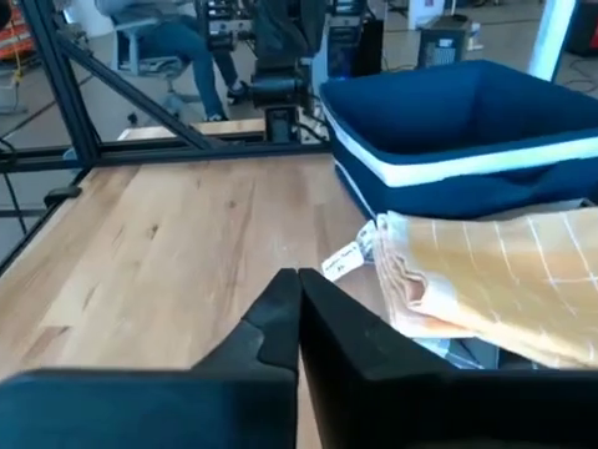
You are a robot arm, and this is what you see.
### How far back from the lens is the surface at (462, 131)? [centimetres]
71.2

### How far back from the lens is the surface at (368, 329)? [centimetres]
7.3

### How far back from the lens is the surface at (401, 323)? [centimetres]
30.9

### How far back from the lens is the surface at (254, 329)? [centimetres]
7.0

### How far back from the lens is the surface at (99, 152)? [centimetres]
77.5

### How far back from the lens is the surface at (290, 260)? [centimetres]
49.7

